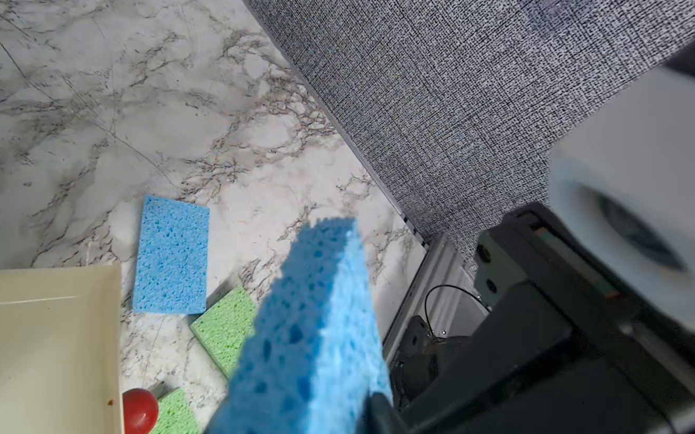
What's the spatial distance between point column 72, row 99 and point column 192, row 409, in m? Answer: About 0.336 metres.
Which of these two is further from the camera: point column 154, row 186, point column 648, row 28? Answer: Point column 648, row 28.
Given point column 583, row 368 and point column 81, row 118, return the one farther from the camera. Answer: Point column 81, row 118.
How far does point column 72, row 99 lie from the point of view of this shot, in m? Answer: About 0.345 metres.
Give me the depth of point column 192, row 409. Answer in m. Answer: About 0.336 metres.
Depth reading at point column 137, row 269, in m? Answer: About 0.330 metres.
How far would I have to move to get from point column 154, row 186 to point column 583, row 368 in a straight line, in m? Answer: About 0.404 metres.
